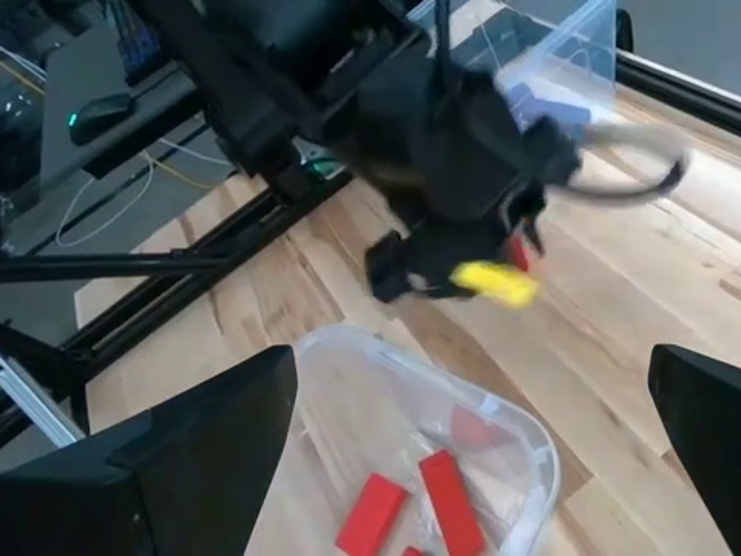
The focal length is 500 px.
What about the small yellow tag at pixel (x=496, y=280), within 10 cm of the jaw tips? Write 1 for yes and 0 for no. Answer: 0
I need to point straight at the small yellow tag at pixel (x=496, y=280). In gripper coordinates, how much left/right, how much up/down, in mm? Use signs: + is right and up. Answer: [28, -54]
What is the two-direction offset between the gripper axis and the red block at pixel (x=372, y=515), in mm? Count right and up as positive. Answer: [-58, -252]
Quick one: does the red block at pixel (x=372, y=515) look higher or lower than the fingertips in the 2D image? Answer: lower
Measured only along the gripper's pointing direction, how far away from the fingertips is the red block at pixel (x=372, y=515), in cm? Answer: 20
